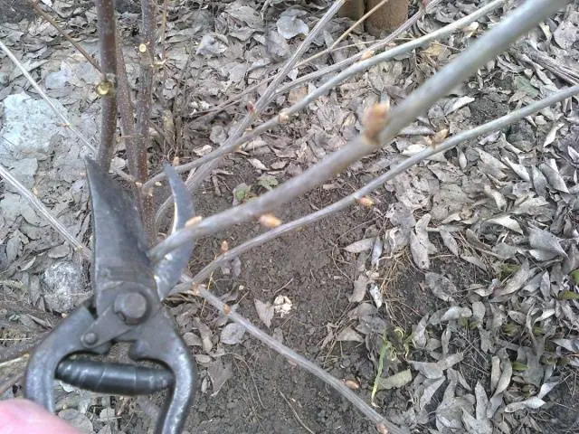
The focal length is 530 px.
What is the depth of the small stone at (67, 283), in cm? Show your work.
Opposite edges: (64, 260), (64, 314)
Physical size ≈ 4.6 cm
Size in pixels = 314 − 260 = 54 px
Depth = focal length × physical size / size in pixels = 530 × 4.6 / 54 = 45.1 cm
